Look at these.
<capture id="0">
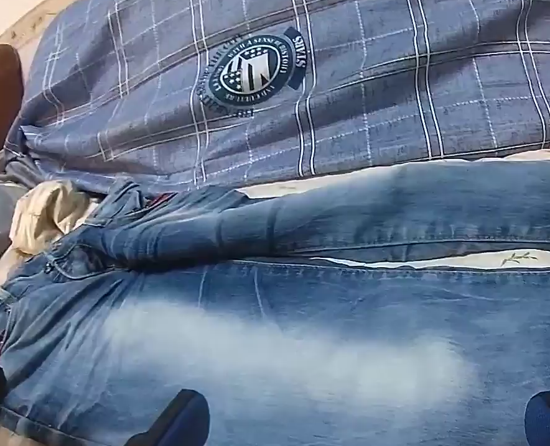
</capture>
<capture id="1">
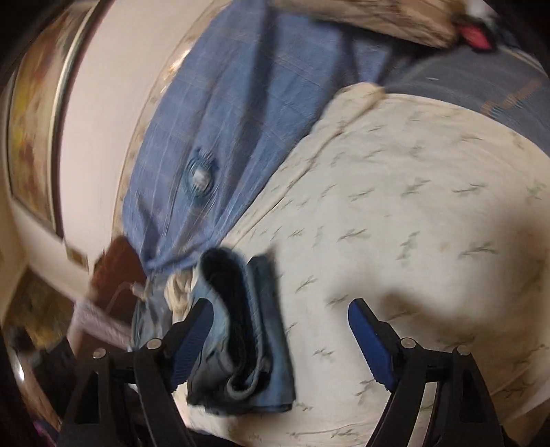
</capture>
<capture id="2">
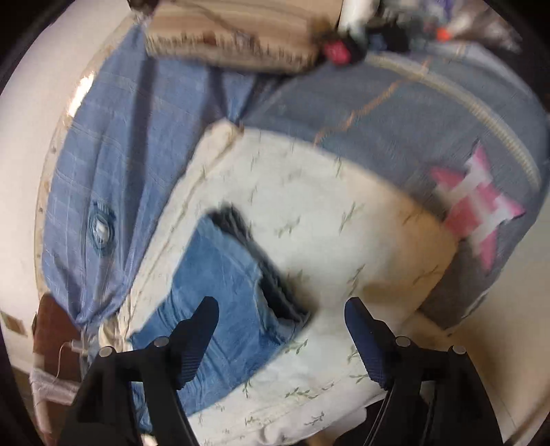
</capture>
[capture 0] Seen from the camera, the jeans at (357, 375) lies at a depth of 0.177 meters.
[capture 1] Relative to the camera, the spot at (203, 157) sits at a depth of 0.529 meters.
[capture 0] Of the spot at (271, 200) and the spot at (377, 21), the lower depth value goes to the spot at (271, 200).
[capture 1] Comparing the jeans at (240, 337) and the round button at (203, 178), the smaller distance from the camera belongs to the jeans.
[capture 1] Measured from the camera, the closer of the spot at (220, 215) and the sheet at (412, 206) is the sheet at (412, 206).
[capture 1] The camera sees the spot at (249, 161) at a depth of 0.497 meters.
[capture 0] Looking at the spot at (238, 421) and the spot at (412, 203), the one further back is the spot at (412, 203).
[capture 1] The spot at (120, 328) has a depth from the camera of 0.761 meters.
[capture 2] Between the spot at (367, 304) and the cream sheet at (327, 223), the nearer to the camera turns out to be the spot at (367, 304).
